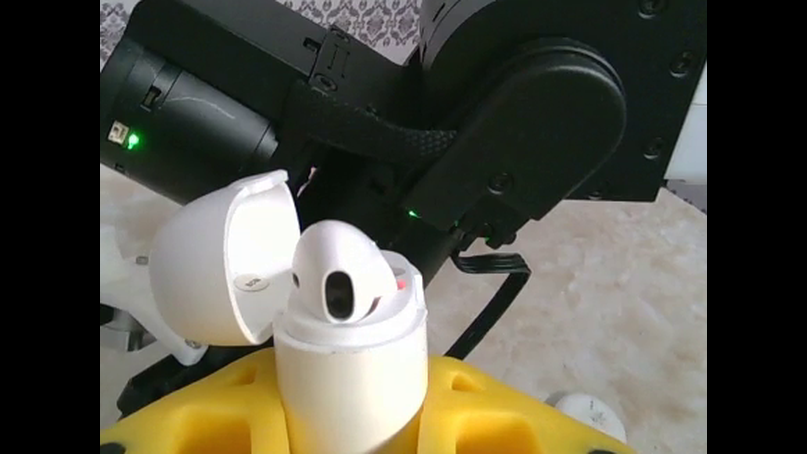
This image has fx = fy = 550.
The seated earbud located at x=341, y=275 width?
12 mm.
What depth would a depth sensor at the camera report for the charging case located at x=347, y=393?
67 mm.
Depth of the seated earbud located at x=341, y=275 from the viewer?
69 mm.
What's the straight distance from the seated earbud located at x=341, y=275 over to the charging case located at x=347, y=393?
14 mm.
